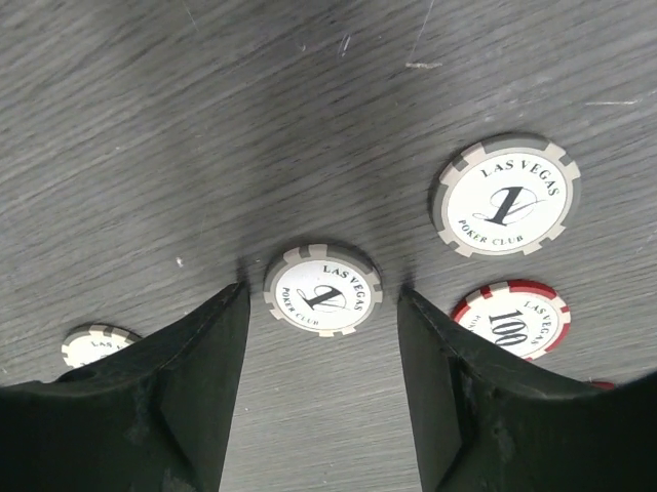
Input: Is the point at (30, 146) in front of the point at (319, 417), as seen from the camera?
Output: Yes
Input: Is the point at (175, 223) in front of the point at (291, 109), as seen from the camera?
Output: No
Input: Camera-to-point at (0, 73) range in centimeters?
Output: Around 11.1 cm.
